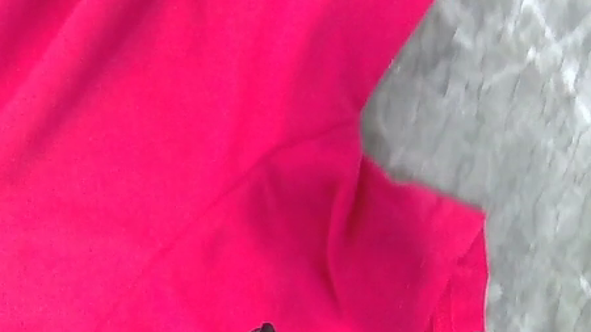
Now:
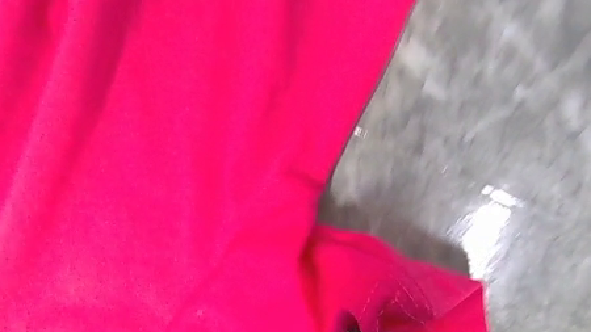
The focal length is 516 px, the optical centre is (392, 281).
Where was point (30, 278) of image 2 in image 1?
[32, 165]
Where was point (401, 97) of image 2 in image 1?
[434, 41]
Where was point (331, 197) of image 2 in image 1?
[360, 123]
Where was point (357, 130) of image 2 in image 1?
[392, 64]
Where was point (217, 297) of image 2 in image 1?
[237, 206]
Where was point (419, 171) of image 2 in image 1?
[441, 110]
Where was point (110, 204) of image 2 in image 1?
[140, 96]
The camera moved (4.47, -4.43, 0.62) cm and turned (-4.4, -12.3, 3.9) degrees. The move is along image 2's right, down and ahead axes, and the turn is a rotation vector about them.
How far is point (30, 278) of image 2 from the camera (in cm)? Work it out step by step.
Match in image 1: (32, 165)
Lens distortion: small
Without the rotation = (32, 165) rotated by (4.4, 12.3, -3.9) degrees = (165, 157)
Parallax in x = 165 - 30 = 135 px
Pixels from centre = 165 - 392 = -227 px
Depth = (focal length × move right - pixels from centre × move ahead) / parallax = (516 × 4.47 - (-227) × 0.62) / 135 = (2306.52 - (-140.74)) / 135 = 2447.26 / 135 = 18.1 cm
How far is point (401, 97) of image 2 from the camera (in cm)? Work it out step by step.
Match in image 1: (434, 41)
Lens distortion: small
Without the rotation = (434, 41) rotated by (4.4, 12.3, -3.9) degrees = (534, -26)
Parallax in x = 534 - 401 = 133 px
Pixels from centre = 534 - 392 = 142 px
Depth = (focal length × move right - pixels from centre × move ahead) / parallax = (516 × 4.47 - 142 × 0.62) / 133 = (2306.52 - 88.04) / 133 = 2218.48 / 133 = 16.7 cm
